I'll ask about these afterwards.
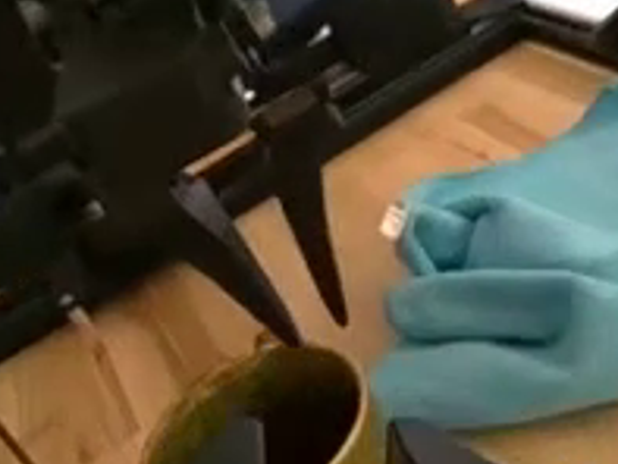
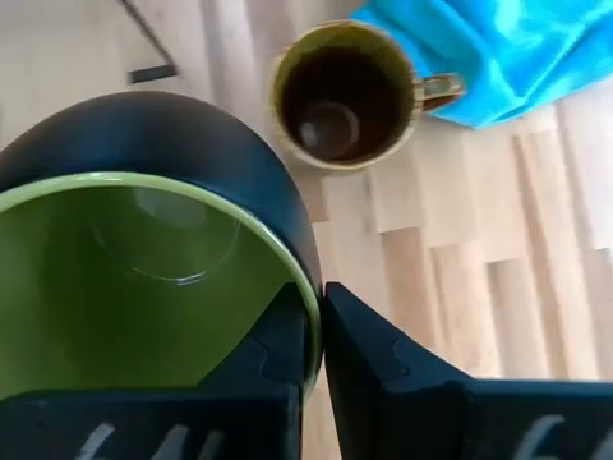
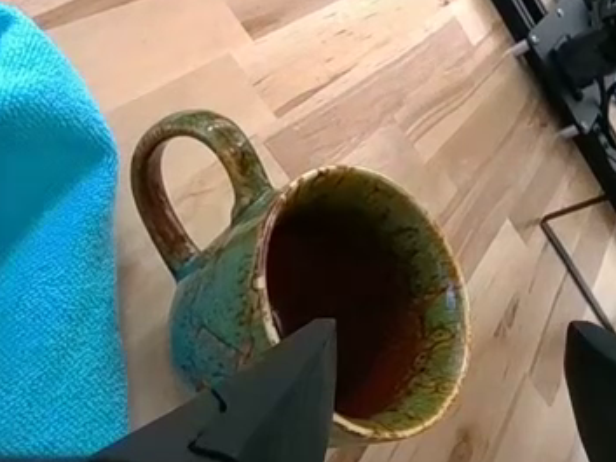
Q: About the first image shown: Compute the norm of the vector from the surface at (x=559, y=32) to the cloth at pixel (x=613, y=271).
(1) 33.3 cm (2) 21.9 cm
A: 1
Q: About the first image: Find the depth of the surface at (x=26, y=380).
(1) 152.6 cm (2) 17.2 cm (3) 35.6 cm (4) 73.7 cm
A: 4
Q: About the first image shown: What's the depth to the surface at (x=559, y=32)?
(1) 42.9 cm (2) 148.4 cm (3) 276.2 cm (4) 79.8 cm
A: 4
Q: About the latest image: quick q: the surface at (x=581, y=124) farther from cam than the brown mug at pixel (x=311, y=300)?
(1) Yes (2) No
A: 1
